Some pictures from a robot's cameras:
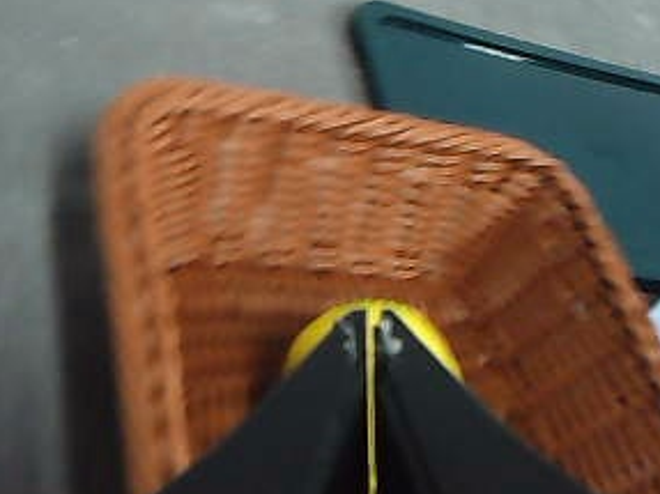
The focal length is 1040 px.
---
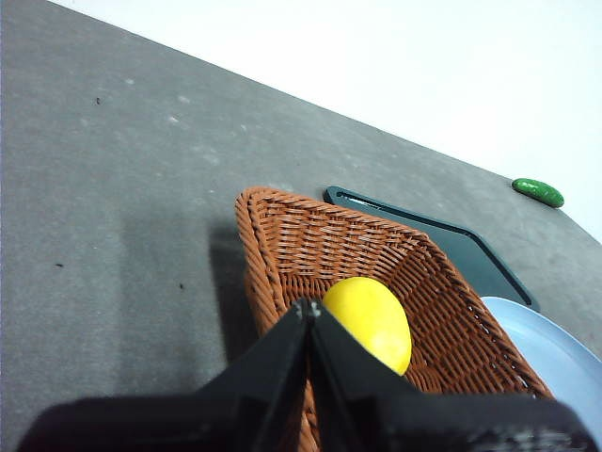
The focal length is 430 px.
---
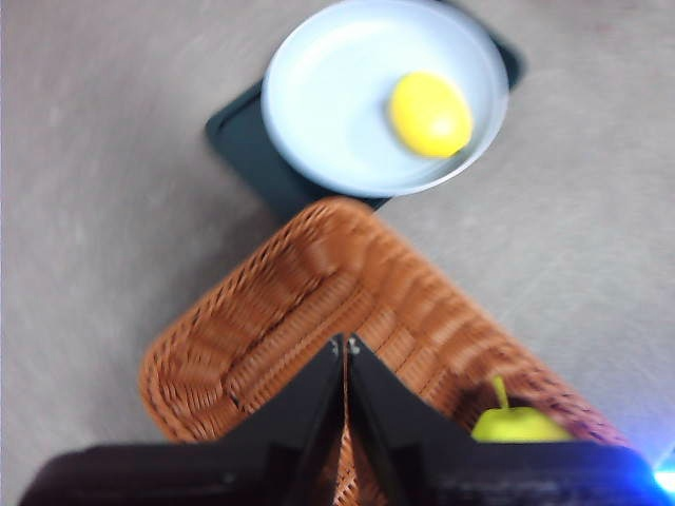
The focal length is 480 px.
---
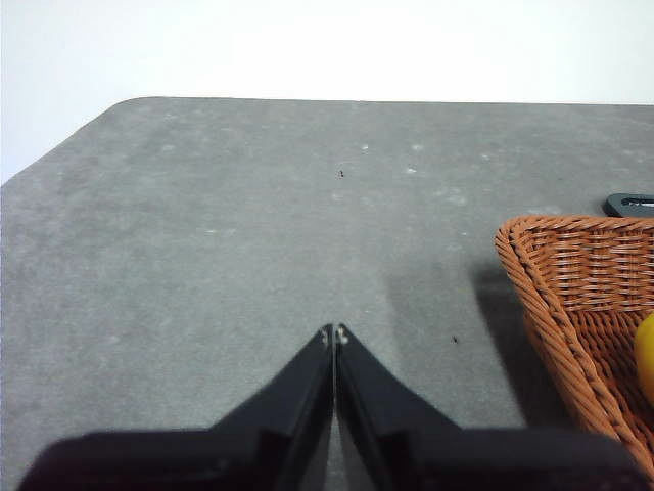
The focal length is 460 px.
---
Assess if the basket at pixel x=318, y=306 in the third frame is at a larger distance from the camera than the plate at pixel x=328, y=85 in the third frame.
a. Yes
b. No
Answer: b. No
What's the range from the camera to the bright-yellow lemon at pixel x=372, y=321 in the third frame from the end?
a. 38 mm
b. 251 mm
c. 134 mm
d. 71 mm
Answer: b. 251 mm
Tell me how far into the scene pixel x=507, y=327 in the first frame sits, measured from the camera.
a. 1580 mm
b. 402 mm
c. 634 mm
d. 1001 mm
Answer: b. 402 mm
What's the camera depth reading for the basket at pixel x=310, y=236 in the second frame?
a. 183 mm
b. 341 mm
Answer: b. 341 mm
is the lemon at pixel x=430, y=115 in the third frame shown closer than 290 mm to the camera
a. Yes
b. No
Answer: b. No
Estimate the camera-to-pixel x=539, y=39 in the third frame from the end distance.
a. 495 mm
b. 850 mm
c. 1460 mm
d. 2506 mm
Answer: b. 850 mm
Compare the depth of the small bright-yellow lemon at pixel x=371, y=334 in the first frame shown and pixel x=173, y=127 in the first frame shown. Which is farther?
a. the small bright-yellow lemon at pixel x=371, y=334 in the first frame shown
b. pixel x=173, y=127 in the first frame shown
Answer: b. pixel x=173, y=127 in the first frame shown
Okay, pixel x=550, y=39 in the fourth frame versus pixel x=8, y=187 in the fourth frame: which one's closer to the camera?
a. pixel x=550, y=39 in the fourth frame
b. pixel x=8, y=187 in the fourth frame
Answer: b. pixel x=8, y=187 in the fourth frame
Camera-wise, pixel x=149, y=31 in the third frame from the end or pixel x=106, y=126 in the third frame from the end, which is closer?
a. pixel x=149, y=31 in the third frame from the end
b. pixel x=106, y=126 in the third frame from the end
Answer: b. pixel x=106, y=126 in the third frame from the end
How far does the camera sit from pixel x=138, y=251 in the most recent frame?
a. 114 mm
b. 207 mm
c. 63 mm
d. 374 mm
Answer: d. 374 mm
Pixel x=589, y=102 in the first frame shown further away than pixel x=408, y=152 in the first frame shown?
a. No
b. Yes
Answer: b. Yes
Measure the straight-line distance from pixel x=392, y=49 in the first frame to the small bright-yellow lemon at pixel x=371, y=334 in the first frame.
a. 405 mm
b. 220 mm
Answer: a. 405 mm
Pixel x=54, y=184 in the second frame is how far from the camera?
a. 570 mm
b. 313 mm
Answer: b. 313 mm
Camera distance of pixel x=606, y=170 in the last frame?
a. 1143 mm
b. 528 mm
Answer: b. 528 mm
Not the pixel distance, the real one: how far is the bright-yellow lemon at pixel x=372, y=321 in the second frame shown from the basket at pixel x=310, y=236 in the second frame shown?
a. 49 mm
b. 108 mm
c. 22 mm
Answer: b. 108 mm
